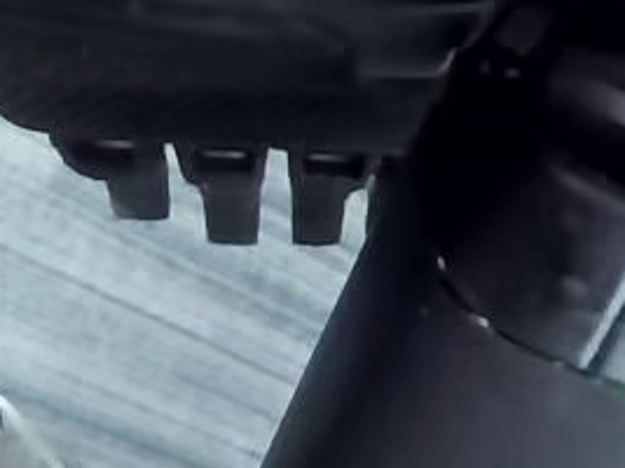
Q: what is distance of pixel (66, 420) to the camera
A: Roughly 0.464 m.
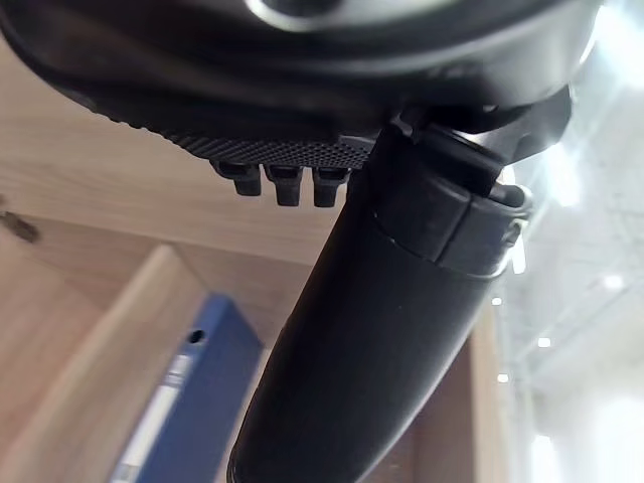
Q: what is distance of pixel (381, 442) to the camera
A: Roughly 0.062 m.
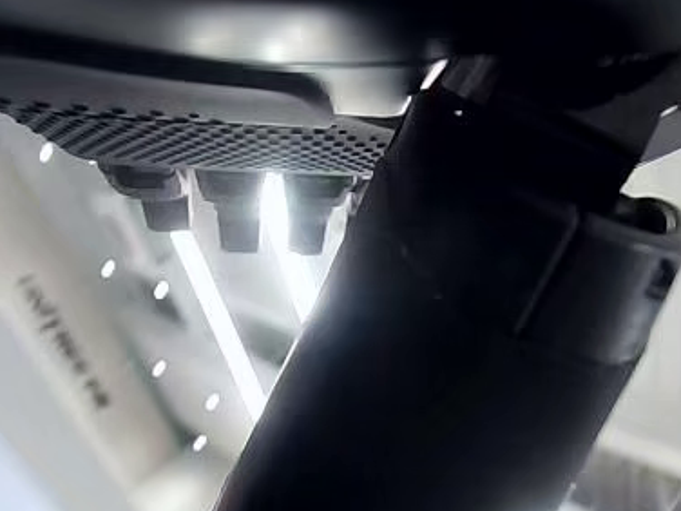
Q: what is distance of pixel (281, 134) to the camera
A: Roughly 0.079 m.
